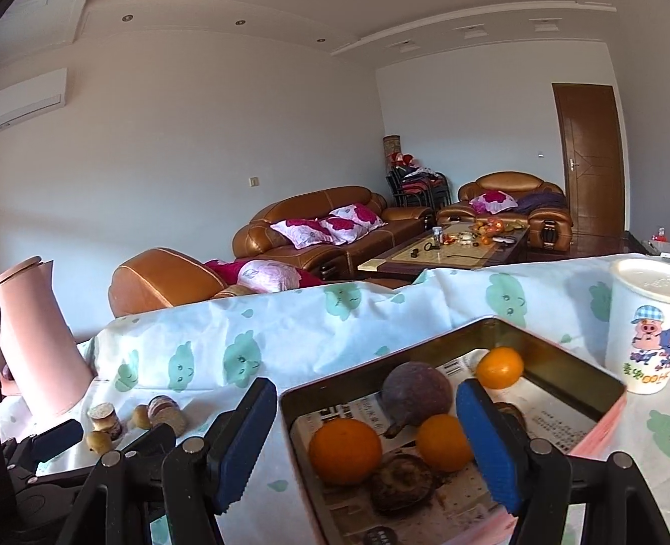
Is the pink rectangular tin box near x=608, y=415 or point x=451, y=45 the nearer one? The pink rectangular tin box near x=608, y=415
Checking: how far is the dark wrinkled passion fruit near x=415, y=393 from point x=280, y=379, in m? 0.16 m
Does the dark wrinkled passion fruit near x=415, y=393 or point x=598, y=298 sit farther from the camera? Point x=598, y=298
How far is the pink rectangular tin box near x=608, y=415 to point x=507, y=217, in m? 3.14 m
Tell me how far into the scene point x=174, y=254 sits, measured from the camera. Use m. 1.29 m
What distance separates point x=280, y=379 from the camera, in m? 0.29 m
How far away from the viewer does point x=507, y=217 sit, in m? 2.74 m
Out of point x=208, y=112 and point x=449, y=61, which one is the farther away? Point x=449, y=61
